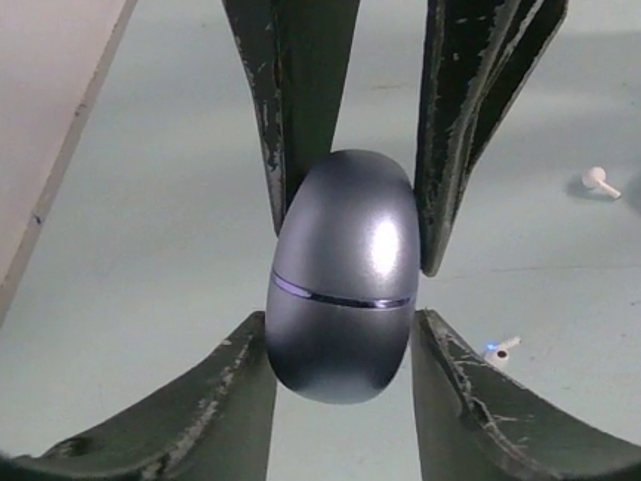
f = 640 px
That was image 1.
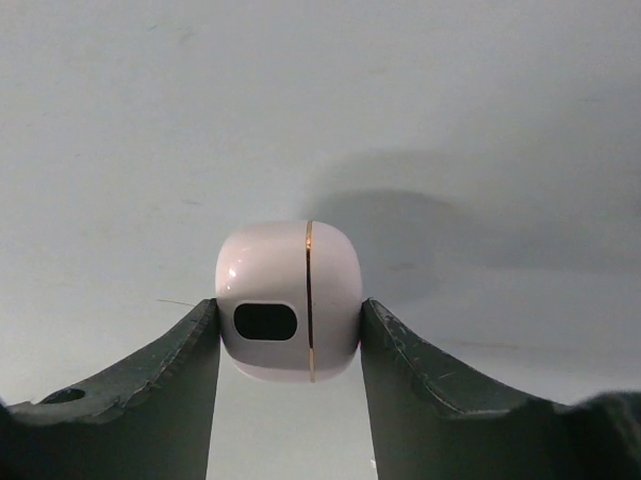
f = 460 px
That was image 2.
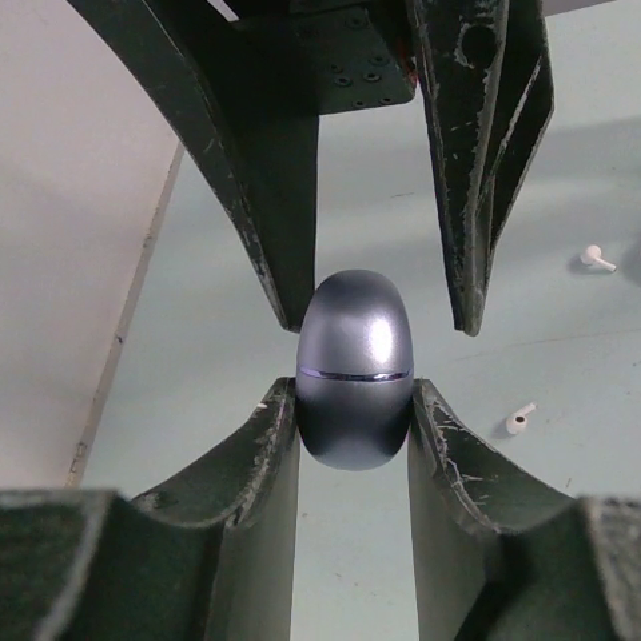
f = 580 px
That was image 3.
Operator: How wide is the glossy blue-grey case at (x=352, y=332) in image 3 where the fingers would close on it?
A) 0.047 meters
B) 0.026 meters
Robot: B)
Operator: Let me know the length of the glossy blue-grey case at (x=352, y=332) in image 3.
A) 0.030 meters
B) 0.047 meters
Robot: B)
